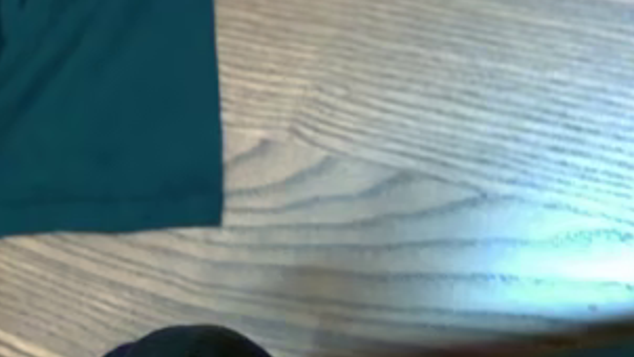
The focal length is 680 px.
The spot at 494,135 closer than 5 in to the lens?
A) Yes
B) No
B) No
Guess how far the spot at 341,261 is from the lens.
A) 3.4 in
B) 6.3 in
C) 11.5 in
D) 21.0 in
C) 11.5 in
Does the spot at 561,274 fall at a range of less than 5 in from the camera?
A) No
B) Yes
A) No
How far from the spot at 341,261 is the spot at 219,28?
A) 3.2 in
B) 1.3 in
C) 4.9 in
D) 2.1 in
C) 4.9 in
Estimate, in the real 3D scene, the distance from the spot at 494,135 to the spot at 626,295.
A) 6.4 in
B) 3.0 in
B) 3.0 in
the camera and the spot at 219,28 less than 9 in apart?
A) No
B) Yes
A) No
